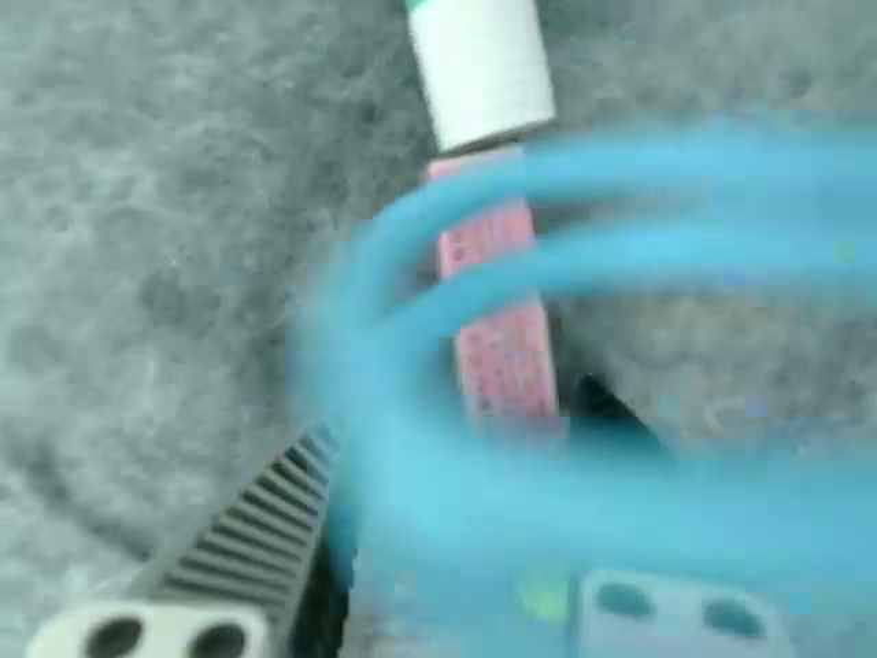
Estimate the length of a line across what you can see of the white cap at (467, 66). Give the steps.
Physical size ≈ 2.0 cm
Edge pixels: (422, 76), (545, 51)
Size in pixels = √((545 − 422)² + (76 − 51)²) = 126 px
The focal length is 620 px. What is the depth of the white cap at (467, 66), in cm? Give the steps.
Depth = focal length × physical size / size in pixels = 620 × 2.0 / 126 = 9.8 cm
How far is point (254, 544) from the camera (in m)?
0.088
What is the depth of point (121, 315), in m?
0.113
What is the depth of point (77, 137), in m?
0.109
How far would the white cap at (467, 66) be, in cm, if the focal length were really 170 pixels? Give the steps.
Depth = focal length × physical size / size in pixels = 170 × 2.0 / 126 = 2.7 cm
